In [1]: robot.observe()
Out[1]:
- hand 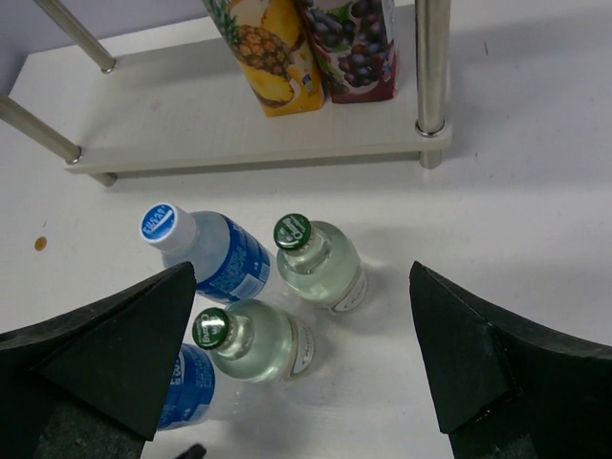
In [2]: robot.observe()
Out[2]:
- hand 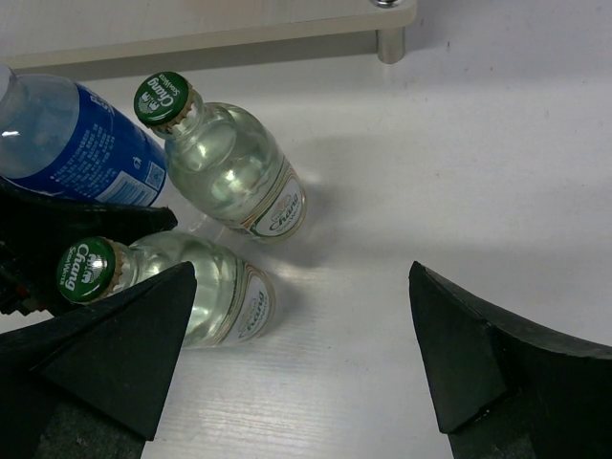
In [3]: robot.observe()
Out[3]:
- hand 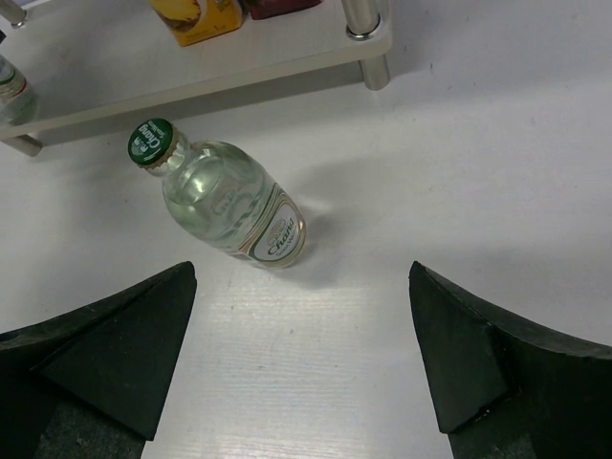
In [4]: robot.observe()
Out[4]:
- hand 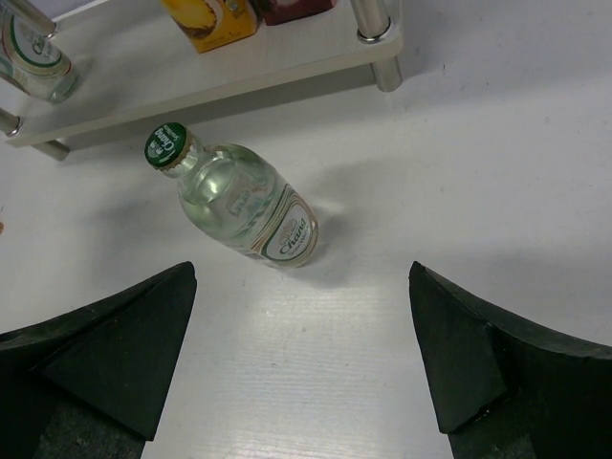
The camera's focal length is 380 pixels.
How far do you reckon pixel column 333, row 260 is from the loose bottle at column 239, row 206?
12.0cm.
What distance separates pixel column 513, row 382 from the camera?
6.8cm.
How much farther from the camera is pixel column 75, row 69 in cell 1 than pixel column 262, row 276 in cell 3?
37.0cm.
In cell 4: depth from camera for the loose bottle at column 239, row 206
22.9cm.
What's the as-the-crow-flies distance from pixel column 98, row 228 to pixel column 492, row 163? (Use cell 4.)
42.9cm.
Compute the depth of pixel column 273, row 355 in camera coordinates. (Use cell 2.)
29.0cm.
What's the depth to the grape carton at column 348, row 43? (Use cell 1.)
32.5cm.
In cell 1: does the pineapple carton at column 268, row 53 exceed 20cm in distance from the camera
Yes.
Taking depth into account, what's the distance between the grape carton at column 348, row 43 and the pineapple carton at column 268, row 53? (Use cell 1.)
7.4cm.
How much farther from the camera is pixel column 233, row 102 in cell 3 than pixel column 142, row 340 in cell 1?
30.2cm.
